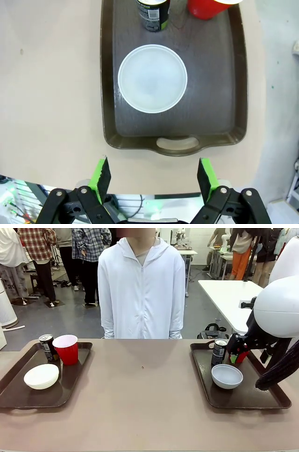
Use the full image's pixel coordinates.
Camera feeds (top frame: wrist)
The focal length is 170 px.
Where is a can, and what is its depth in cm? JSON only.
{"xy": [152, 14], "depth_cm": 22.3}
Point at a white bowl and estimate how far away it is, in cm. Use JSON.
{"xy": [152, 78], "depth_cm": 32.2}
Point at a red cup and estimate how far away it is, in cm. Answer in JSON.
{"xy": [206, 8], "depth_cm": 24.2}
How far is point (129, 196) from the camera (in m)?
0.533
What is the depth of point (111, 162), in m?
0.355
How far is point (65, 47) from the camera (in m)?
0.319
